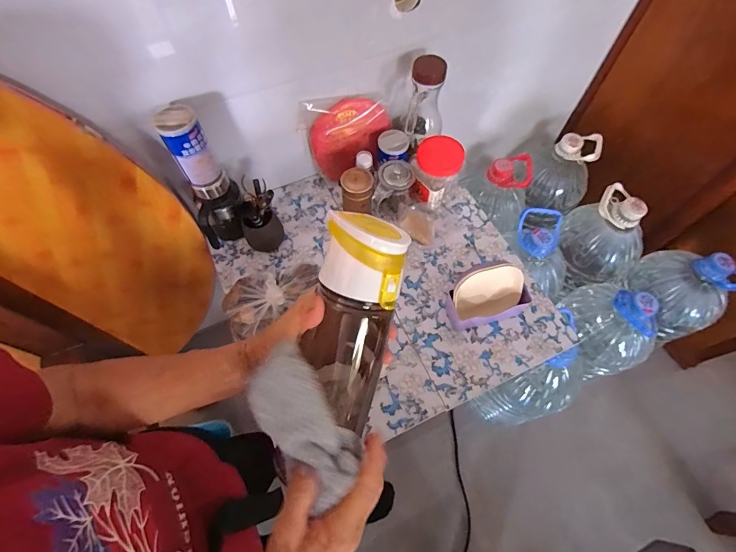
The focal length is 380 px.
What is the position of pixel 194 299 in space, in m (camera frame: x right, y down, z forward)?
(-0.449, 0.059, 0.991)

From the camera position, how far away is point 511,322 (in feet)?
2.476

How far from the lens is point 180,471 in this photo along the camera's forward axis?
0.407 m

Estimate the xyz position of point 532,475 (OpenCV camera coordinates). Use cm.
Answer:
(55.2, 66.8, 128.6)

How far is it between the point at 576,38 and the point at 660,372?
3.618ft

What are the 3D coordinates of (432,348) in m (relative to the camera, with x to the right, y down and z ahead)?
(0.123, 0.138, 0.733)

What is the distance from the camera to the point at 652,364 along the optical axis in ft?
4.404

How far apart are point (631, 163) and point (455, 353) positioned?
0.801 meters

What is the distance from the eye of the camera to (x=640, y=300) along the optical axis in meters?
0.877

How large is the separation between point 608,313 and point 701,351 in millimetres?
502

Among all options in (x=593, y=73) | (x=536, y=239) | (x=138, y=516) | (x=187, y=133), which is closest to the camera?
(x=138, y=516)

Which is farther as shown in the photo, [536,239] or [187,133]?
[536,239]

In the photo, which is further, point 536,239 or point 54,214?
point 536,239

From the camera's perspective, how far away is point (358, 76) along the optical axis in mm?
760

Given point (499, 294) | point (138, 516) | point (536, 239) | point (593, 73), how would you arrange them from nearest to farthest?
point (138, 516), point (499, 294), point (536, 239), point (593, 73)

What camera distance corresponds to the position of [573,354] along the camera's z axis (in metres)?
0.810

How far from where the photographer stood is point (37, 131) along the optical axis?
54.7cm

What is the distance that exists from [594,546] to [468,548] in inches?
13.16

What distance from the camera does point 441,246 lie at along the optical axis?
2.742 ft

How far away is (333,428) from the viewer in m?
0.306

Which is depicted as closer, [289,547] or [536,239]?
[289,547]

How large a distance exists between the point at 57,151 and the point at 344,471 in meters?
0.628

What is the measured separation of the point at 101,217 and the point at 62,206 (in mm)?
61
